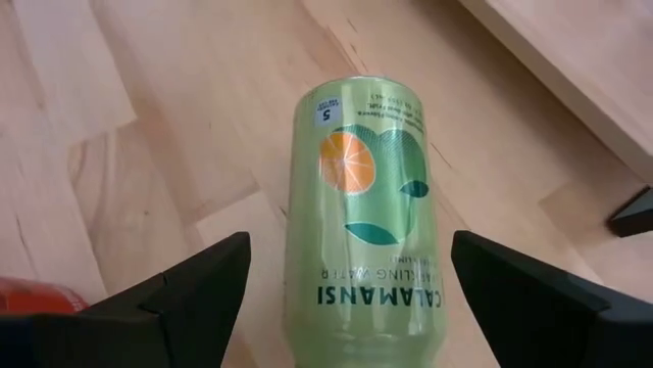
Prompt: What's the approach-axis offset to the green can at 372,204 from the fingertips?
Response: 0.3 inches

